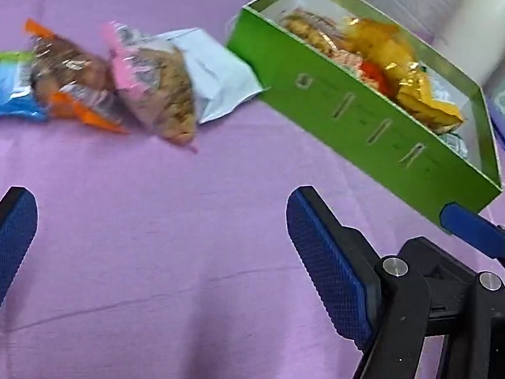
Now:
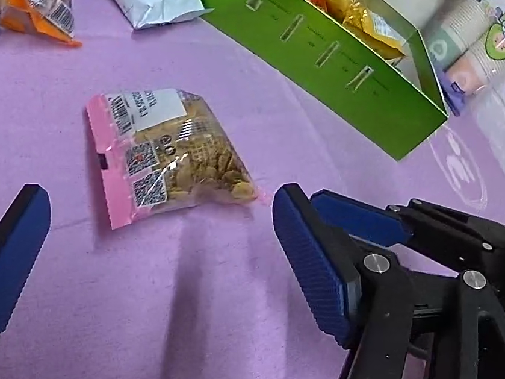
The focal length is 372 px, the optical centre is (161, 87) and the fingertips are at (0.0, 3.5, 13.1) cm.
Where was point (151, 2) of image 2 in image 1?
[211, 93]
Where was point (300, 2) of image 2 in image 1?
[349, 79]
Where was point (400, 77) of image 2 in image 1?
[451, 152]
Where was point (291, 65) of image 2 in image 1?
[343, 143]
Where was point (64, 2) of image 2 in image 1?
[110, 92]
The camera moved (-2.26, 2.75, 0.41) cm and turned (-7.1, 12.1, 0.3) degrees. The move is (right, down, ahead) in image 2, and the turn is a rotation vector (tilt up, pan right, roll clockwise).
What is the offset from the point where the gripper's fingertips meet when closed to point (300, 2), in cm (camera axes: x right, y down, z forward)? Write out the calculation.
In image 1: (349, 79)
Lens distortion: too large to triangulate
Depth ≈ 26.9 cm
Right of the camera ≈ 10.8 cm
Down from the camera ≈ -6.6 cm
Offset = (right, down, depth) − fingertips = (10.8, -6.6, 26.9) − (0.0, 3.5, 13.1) = (10.8, -10.1, 13.8) cm
Between the fingers? no
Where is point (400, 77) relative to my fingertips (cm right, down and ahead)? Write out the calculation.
In image 1: (451, 152)
Lens distortion: too large to triangulate
Depth ≈ 25.7 cm
Right of the camera ≈ 19.4 cm
Down from the camera ≈ -0.8 cm
Offset = (right, down, depth) − fingertips = (19.4, -0.8, 25.7) − (0.0, 3.5, 13.1) = (19.4, -4.3, 12.6) cm
Between the fingers? no
